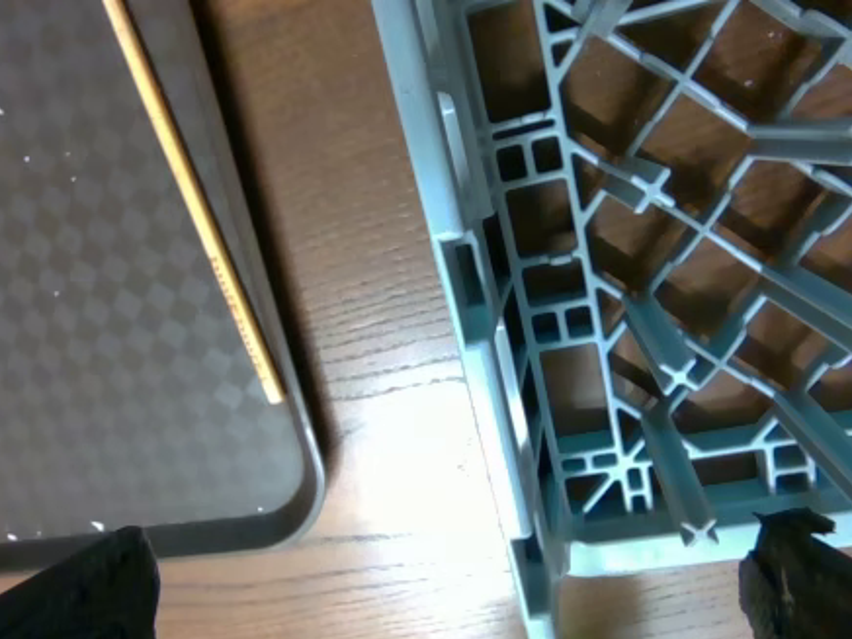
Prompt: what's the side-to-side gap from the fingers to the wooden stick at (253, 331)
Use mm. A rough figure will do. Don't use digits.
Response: Left by eighty-seven millimetres.

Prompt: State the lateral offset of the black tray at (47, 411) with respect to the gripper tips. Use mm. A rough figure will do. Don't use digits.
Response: Left by two hundred four millimetres.

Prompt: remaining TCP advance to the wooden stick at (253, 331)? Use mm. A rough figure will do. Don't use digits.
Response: One hundred ninety-seven millimetres.

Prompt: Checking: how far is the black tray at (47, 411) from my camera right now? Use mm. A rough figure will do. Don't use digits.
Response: Three hundred twenty-five millimetres.

